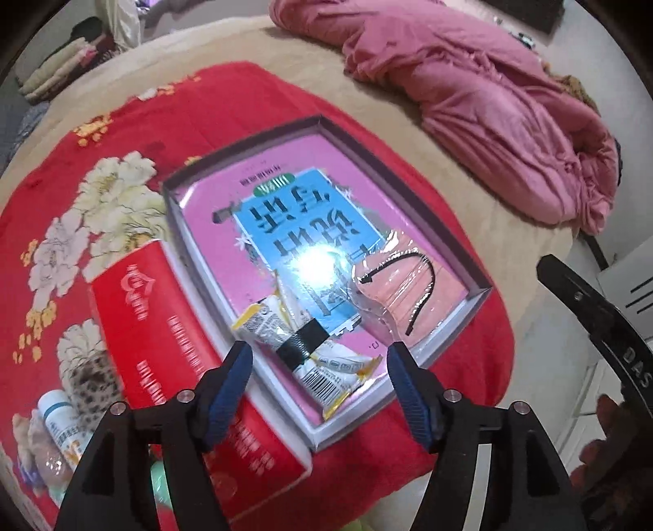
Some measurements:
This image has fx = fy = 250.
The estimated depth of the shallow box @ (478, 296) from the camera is 9 inches.
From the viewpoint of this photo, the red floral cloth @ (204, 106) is 13 inches away.
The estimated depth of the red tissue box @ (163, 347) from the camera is 5 inches.
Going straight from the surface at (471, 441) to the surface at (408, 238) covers 8 inches.
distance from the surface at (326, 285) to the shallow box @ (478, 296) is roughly 6 inches
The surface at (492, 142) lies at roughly 11 inches from the camera.
